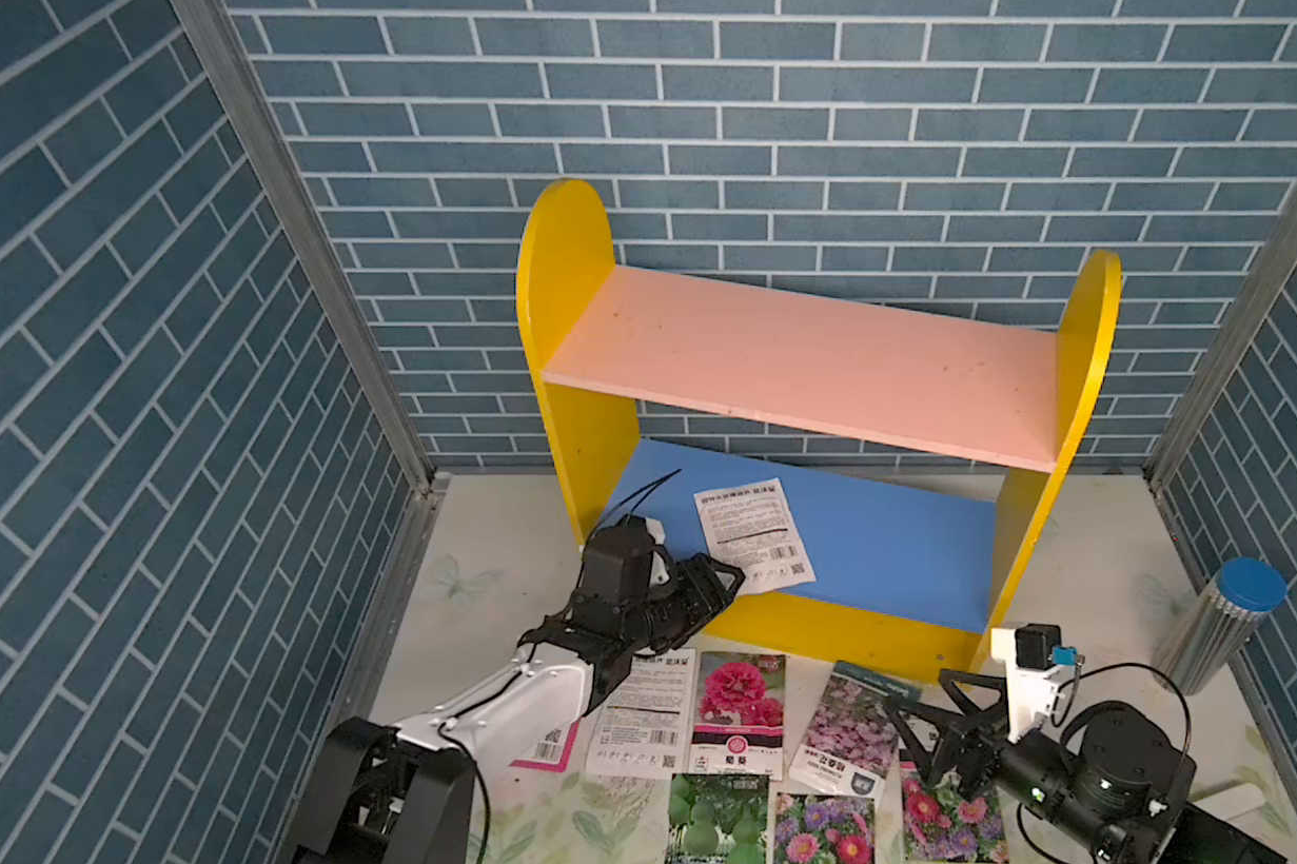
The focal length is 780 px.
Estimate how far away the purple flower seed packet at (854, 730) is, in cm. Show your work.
True size ≈ 15.7 cm
Opposite edges: (834, 787), (875, 672)
Size in pixels = √((875 − 834)² + (787 − 672)²) = 122 px
Distance = focal length × true size ÷ size in pixels = 780 × 15.7 ÷ 122 = 100.4 cm
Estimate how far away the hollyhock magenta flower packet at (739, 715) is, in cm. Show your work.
True size ≈ 12.1 cm
Opposite edges: (690, 715), (788, 715)
Size in pixels = 788 − 690 = 98 px
Distance = focal length × true size ÷ size in pixels = 780 × 12.1 ÷ 98 = 96.3 cm
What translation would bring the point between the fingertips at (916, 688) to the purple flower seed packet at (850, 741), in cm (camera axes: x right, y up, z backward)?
-3.3, -10.8, -23.4
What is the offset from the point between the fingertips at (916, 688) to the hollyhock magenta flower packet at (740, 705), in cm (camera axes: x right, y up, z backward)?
-16.7, -7.3, -27.3
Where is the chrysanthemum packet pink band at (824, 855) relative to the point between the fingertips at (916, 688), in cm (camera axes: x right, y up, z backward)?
-7.1, -21.2, -15.2
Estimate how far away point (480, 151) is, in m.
0.885
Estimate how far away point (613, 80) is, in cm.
82.7
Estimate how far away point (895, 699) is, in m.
0.663
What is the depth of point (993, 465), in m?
0.695
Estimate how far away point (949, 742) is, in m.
0.608
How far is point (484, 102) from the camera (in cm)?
84.4
